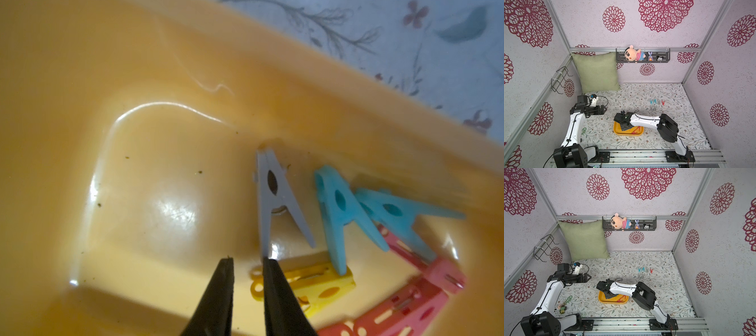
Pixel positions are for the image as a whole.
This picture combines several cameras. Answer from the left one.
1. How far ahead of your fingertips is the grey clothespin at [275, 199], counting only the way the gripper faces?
0.8 inches
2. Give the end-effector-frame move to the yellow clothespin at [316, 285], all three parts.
1.4 inches right, then 0.5 inches down, then 0.1 inches forward
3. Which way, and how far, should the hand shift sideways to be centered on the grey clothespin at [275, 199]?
0.6 inches right
